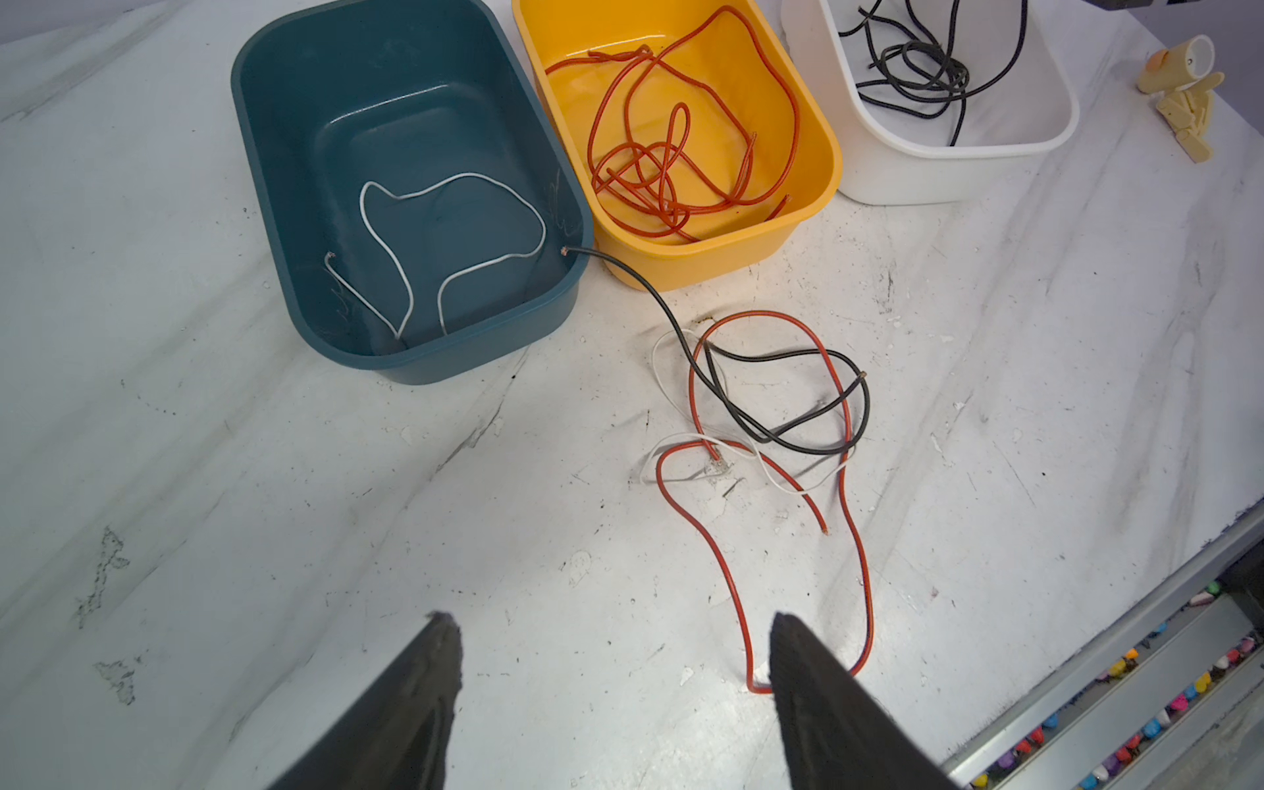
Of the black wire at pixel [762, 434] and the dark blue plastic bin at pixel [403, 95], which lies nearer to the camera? the black wire
